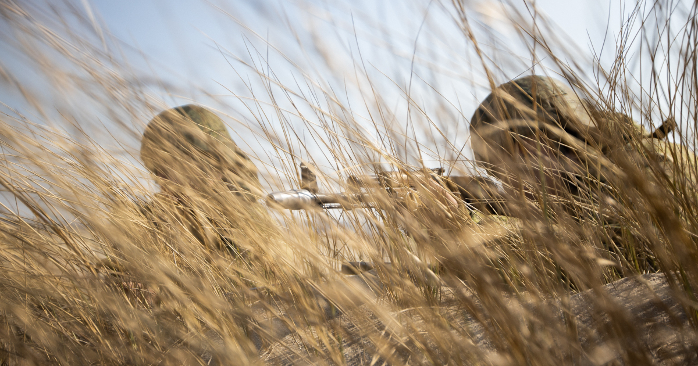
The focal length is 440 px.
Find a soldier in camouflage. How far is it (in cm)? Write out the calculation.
Position in the image: (202, 173)
Endpoints: (165, 110), (239, 250)
Size in the image = sqrt((239 - 165)^2 + (250 - 110)^2) = 158 px
Real size: about 37.1 cm
Distance from the camera = focal length * real size / size in the image = 440 * 37.1 / 158 = 103.3 cm
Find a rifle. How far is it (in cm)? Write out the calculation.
Position in the image: (392, 187)
Endpoints: (266, 197), (497, 189)
Size in the image = sqrt((497 - 266)^2 + (197 - 189)^2) = 231 px
Real size: about 50.8 cm
Distance from the camera = focal length * real size / size in the image = 440 * 50.8 / 231 = 96.8 cm
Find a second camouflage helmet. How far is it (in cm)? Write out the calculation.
Position in the image: (195, 146)
Endpoints: (146, 128), (256, 168)
Size in the image = sqrt((256 - 146)^2 + (168 - 128)^2) = 117 px
Real size: about 27.4 cm
Distance from the camera = focal length * real size / size in the image = 440 * 27.4 / 117 = 103.0 cm
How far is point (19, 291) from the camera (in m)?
0.89
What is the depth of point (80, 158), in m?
0.98
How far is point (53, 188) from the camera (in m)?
0.95
